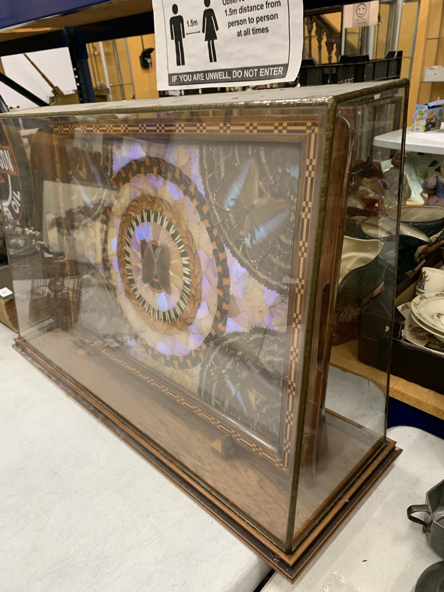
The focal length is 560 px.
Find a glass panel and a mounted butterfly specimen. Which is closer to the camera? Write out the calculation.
Glass panel: pixel (354, 309), depth ≈ 60.1 cm
Mounted butterfly specimen: pixel (252, 209), depth ≈ 54.0 cm
Comparison: 54.0 < 60.1
Closer: mounted butterfly specimen
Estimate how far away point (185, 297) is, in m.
0.663
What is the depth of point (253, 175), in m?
0.528
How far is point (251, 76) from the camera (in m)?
0.563
